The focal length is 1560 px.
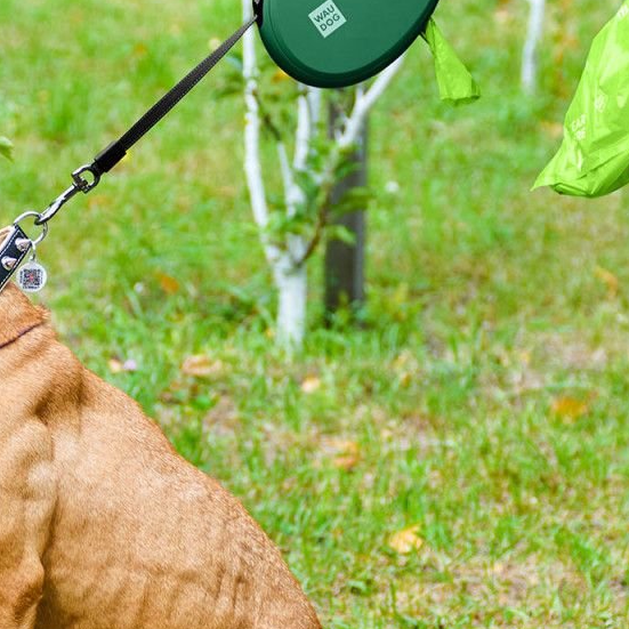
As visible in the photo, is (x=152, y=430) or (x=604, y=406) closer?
(x=152, y=430)

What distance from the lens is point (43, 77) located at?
8.77m

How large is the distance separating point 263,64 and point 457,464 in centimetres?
204

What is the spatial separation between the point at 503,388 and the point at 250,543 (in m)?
2.82

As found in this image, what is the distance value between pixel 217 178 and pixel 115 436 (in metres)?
4.64

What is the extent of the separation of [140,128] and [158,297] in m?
3.36

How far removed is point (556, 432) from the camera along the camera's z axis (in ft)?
18.0

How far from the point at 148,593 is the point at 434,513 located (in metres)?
1.91

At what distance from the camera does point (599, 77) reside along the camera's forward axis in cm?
253

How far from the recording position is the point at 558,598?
4.50 metres

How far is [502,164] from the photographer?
27.6 feet

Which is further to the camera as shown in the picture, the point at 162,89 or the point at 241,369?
the point at 162,89

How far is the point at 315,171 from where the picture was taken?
5980 mm

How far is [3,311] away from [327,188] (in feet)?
9.99

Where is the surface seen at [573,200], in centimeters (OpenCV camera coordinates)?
(133, -59, 818)

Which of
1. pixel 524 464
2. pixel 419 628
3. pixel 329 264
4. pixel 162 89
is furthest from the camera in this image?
pixel 162 89

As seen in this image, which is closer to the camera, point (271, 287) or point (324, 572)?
point (324, 572)

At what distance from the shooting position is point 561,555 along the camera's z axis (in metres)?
4.75

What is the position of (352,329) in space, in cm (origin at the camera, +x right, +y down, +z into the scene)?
(15, 6, 632)

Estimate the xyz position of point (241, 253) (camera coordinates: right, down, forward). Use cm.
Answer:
(-32, -26, 677)

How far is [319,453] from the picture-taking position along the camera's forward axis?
5.22m

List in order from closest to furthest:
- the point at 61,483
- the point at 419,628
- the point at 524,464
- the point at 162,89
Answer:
the point at 61,483 < the point at 419,628 < the point at 524,464 < the point at 162,89

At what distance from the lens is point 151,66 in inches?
345
